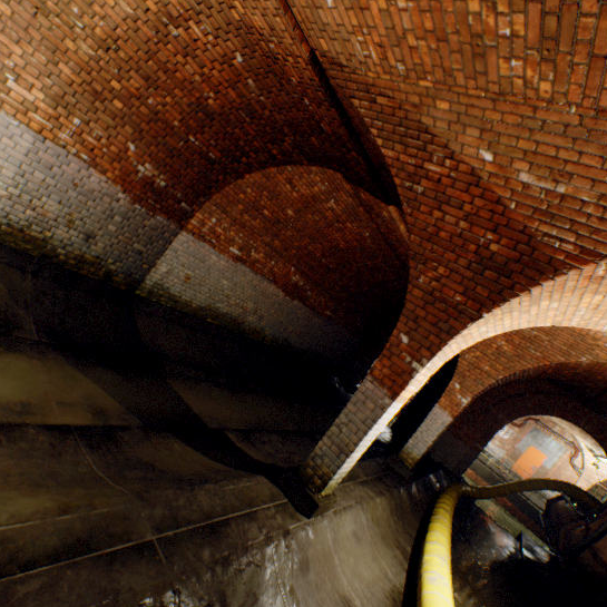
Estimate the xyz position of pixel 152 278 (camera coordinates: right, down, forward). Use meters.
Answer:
(-3.05, -0.48, 6.97)

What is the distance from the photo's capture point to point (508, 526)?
2116cm

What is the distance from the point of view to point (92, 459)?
11.0 ft

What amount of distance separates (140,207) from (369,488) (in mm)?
6475

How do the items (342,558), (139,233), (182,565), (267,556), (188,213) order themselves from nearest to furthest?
(182,565) < (267,556) < (342,558) < (139,233) < (188,213)

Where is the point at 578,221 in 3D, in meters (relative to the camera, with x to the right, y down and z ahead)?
(2.26, -0.67, 3.12)

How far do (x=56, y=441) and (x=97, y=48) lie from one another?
473 cm

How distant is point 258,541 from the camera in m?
3.41

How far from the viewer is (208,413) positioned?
6.09m

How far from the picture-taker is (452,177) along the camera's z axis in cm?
376

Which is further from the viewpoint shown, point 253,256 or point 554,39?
point 253,256

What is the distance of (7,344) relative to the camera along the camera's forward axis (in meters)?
4.27

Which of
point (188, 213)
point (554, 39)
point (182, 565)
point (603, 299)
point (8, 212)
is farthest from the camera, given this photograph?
point (188, 213)

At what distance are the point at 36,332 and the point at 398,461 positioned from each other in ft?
26.1

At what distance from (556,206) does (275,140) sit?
440cm

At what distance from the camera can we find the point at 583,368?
7323 mm

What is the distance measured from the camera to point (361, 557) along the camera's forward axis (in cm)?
483

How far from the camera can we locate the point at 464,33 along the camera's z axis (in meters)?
2.64

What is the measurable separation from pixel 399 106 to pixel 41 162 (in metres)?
4.77

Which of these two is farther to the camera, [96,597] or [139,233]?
[139,233]

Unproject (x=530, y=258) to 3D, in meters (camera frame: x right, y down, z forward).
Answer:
(2.14, -0.41, 3.54)

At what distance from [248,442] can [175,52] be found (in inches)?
227

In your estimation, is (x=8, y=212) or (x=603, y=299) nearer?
(x=603, y=299)
